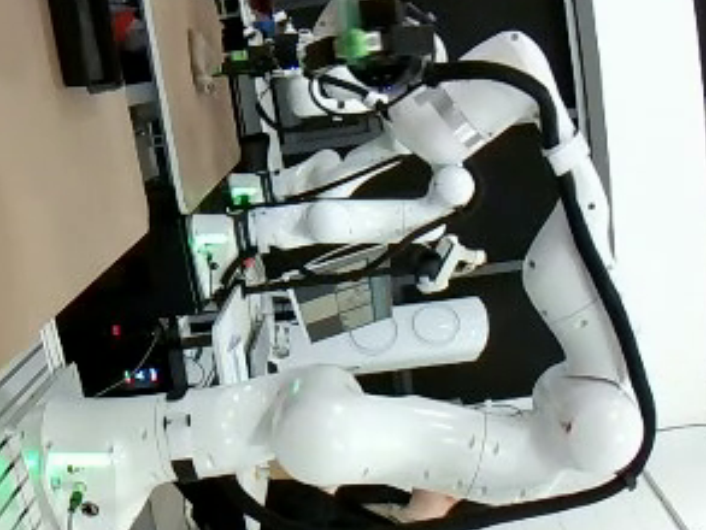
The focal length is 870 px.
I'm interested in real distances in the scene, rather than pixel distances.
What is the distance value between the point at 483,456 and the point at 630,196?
13.675ft

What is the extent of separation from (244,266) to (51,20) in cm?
138.4

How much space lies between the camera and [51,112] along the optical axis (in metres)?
0.82

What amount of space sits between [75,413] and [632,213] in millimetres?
4346

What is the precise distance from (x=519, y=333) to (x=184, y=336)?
11.265 feet

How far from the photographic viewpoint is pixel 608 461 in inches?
37.89

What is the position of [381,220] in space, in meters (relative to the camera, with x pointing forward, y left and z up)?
(2.203, -0.074, 0.113)

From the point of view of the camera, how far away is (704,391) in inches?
202.75

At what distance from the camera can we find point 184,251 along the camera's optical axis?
79.88 inches

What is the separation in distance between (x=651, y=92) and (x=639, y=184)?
528 millimetres

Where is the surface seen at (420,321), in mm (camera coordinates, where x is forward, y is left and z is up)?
(4593, -358, -295)

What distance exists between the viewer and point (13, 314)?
656 mm

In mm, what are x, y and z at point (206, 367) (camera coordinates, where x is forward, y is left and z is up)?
(2323, 397, -274)

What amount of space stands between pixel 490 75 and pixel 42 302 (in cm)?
53.5

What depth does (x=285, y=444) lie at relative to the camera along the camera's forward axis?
3.254 feet

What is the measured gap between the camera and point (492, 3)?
4.73m

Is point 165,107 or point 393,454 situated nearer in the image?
point 393,454

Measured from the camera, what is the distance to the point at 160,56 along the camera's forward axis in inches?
77.91

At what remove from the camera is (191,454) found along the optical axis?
3.317 feet
